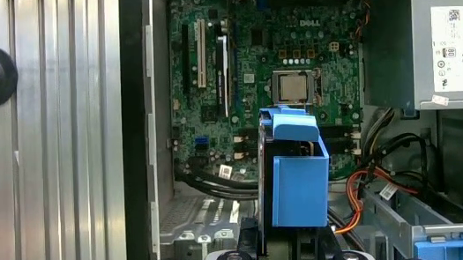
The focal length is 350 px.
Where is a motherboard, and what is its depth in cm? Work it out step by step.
Position in the image: (244, 55)
Edges: (171, 86), (360, 82)
Size in the image = √((360 − 171)² + (86 − 82)²) = 189 px
True size ≈ 24.4 cm
Distance = focal length × true size ÷ size in the image = 350 × 24.4 ÷ 189 = 45.2 cm
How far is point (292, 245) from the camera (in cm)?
13.2
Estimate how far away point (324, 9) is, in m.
0.454
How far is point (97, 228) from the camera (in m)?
0.461
